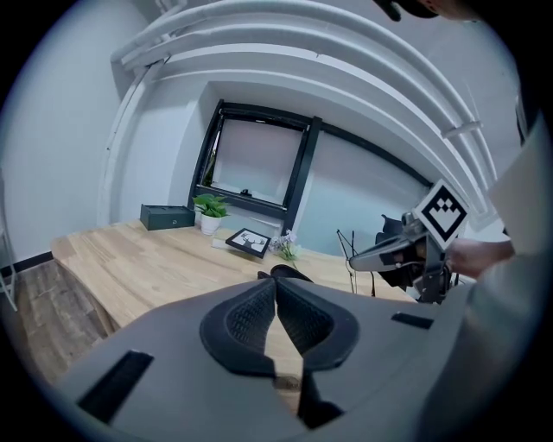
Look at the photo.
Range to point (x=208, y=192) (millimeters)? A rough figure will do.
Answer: 1079mm
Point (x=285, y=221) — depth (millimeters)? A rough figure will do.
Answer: 1086mm
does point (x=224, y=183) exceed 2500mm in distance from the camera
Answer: nope
